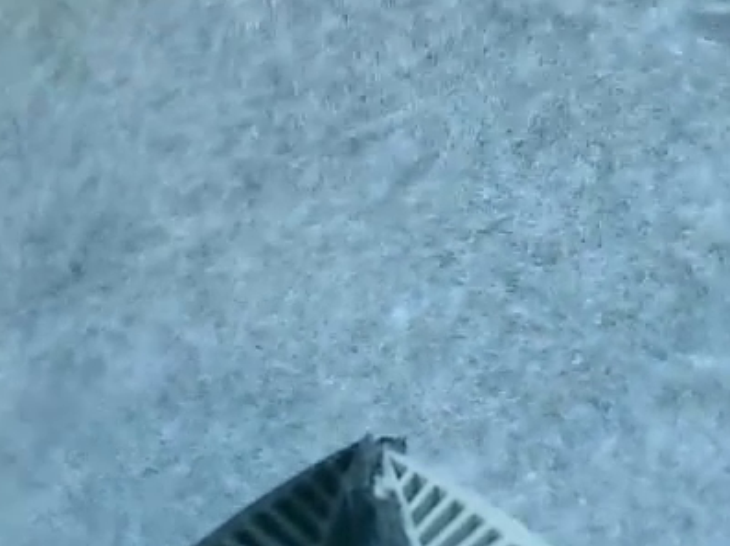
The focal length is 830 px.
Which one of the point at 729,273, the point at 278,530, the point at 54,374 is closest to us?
the point at 278,530

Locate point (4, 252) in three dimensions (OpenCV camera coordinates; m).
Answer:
(-0.108, -0.006, 0.257)

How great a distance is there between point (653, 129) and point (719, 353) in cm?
5.2

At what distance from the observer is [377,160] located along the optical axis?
21.2 cm

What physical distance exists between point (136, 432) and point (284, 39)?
0.381ft

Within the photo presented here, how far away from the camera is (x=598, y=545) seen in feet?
0.617

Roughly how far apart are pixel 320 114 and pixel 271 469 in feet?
0.310

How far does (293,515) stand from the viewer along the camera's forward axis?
11.1 cm

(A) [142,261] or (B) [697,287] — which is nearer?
(B) [697,287]

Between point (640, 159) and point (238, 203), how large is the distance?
0.105 m

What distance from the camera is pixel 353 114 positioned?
0.704 ft

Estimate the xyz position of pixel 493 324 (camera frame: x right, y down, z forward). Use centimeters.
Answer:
(3.1, 1.2, 19.9)

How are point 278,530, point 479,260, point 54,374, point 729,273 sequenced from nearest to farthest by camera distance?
point 278,530 < point 729,273 < point 479,260 < point 54,374

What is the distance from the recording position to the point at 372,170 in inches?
8.36

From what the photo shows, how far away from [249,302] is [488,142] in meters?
0.076

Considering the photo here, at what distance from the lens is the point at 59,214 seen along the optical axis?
25.0 centimetres

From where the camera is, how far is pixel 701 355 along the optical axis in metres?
0.181

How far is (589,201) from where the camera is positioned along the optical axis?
0.629 feet

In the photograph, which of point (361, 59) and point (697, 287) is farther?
point (361, 59)

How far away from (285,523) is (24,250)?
17.6cm

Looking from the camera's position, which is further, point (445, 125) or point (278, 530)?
point (445, 125)

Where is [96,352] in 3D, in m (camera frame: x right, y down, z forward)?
(-0.078, 0.023, 0.244)

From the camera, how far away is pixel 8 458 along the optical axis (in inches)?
10.08
